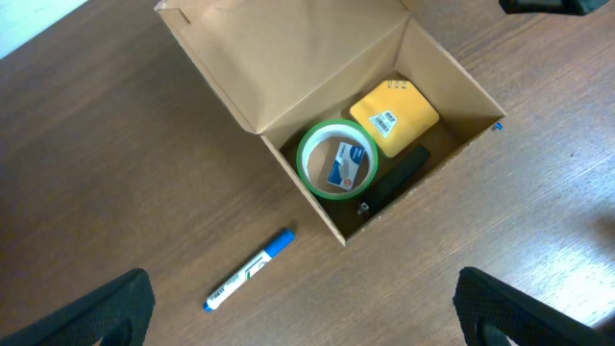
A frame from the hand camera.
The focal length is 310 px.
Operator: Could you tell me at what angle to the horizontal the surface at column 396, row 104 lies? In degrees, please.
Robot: 2
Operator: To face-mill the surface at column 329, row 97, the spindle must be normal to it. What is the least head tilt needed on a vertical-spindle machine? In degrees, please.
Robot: 88
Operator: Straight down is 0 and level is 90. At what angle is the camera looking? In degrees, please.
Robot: 11
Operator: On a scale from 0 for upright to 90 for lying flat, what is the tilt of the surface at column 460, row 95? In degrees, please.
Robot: 1
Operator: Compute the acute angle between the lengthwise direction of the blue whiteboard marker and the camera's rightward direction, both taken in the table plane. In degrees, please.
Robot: 41
